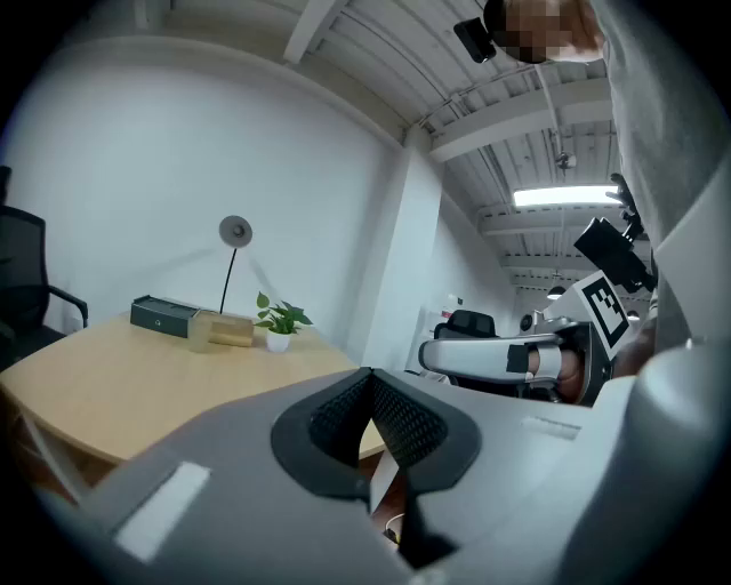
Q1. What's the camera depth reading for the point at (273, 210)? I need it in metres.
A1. Maybe 0.97 m.

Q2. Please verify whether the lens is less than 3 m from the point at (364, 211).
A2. Yes.

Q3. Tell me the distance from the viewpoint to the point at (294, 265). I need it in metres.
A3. 1.09 m, roughly.

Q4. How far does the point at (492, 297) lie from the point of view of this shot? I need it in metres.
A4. Looks like 3.45 m.

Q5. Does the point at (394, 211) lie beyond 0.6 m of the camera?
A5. Yes.

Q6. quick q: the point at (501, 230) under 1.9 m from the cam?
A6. No.

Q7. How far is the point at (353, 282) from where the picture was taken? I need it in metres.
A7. The depth is 1.36 m.

